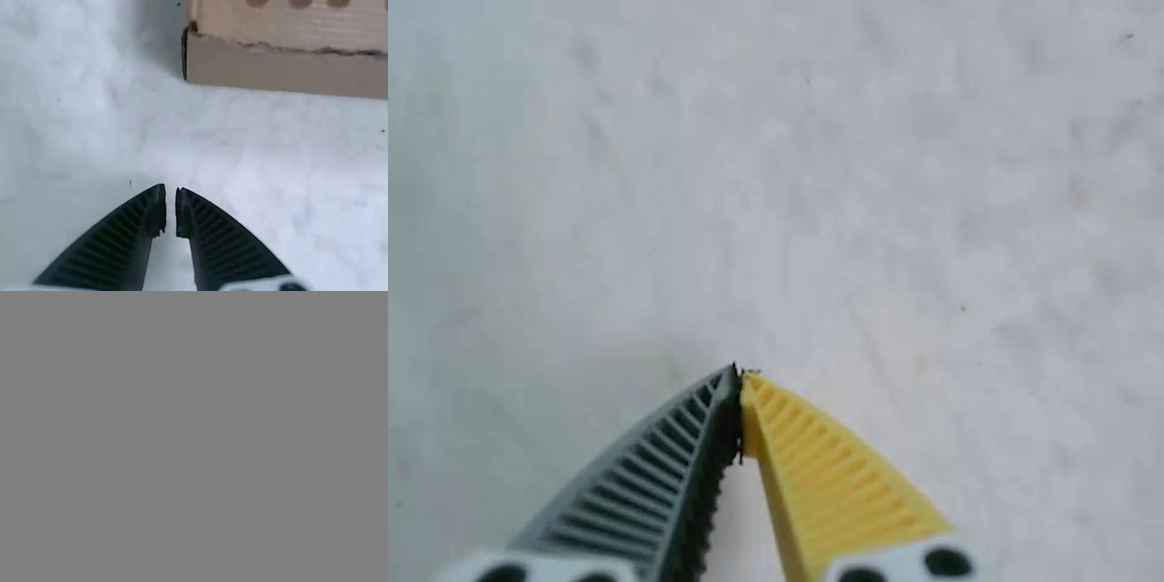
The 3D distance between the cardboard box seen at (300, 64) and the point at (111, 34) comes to 3 inches.
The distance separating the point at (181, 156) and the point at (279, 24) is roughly 3 inches.
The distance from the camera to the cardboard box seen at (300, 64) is 4 inches.
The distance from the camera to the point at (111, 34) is 6 inches.
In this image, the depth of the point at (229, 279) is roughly 3 inches.
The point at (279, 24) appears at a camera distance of 6 inches.
